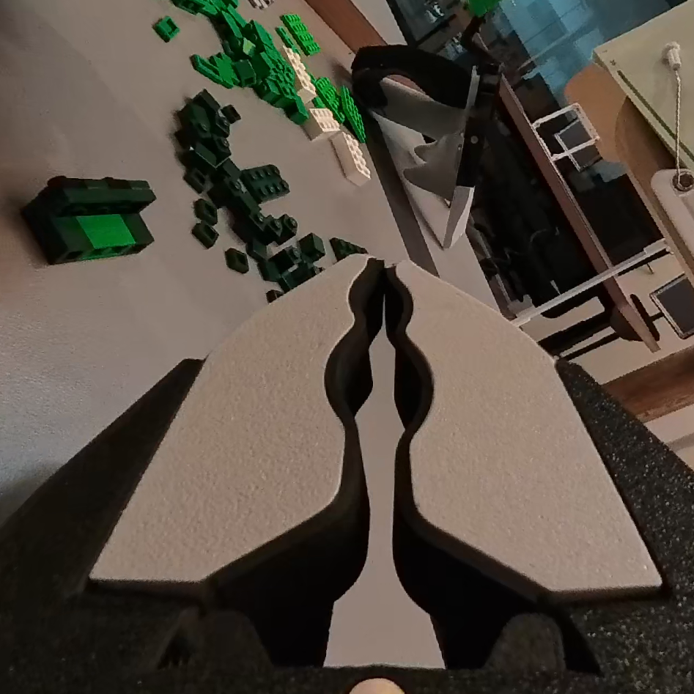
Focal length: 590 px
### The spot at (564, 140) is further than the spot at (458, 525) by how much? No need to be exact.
About 2.61m further away.

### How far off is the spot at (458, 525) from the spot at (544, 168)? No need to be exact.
Approximately 1.81m.

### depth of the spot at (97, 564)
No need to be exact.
Around 0.07m.

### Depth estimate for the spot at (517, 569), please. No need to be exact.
I'd estimate 0.07m.

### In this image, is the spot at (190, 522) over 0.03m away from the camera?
yep

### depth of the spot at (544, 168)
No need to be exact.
Depth: 1.69m.

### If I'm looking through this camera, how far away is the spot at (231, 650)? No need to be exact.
Looks like 0.06m.

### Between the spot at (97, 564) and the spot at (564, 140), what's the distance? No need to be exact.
Estimated: 3.00m.

